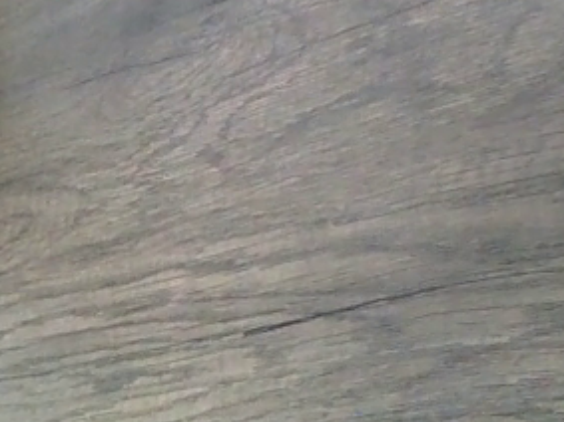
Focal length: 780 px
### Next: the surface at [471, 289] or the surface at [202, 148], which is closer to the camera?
The surface at [471, 289] sits closer.

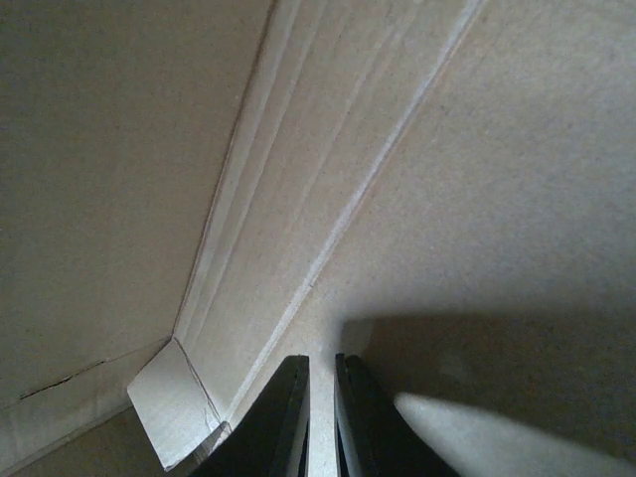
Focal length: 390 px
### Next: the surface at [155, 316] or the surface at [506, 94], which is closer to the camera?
The surface at [506, 94] sits closer.

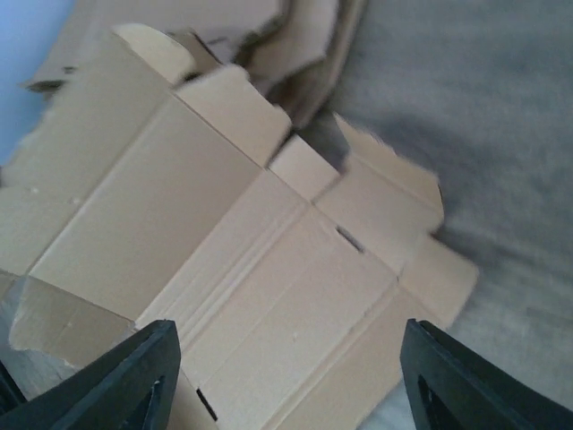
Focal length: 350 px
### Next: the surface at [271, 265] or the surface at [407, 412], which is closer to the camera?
The surface at [407, 412] sits closer.

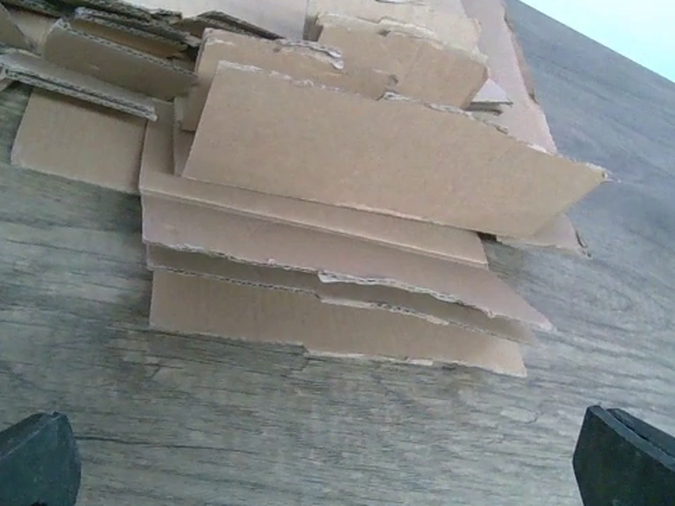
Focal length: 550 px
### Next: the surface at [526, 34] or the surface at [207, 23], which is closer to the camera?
The surface at [207, 23] sits closer.

